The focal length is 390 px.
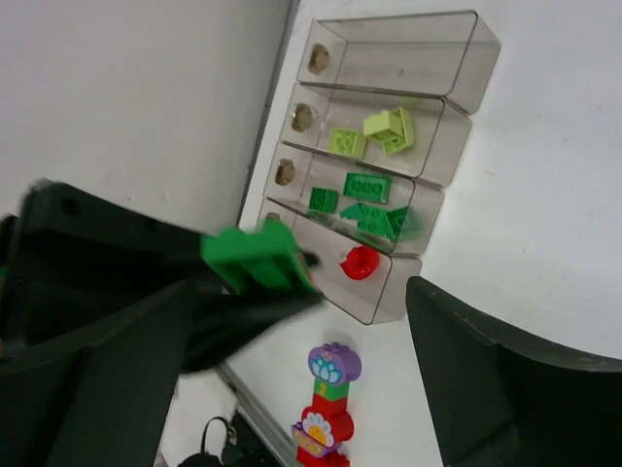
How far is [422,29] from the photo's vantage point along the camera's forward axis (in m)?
0.419

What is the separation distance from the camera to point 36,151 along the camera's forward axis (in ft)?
1.738

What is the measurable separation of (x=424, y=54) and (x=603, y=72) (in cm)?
18.2

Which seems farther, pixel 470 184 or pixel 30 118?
pixel 30 118

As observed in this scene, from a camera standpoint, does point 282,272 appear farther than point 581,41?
No

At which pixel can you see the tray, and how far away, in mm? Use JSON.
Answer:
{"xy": [466, 58], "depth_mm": 346}

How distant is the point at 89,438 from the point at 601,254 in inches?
14.13

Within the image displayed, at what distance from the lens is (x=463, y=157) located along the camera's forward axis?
39.6 centimetres

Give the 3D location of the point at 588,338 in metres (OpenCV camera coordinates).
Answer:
(0.222, 0.082, 0.306)

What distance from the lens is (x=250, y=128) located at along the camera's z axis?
0.748 m

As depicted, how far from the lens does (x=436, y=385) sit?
114 mm

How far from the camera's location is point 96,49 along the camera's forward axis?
1.774 feet

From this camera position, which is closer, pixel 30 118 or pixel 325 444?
pixel 325 444

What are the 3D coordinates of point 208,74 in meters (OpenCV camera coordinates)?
(-0.180, -0.279, 0.659)

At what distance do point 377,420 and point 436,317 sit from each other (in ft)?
1.261

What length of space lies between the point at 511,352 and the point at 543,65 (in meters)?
0.368

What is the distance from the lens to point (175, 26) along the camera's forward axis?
0.600 meters

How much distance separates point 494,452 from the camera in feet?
0.260
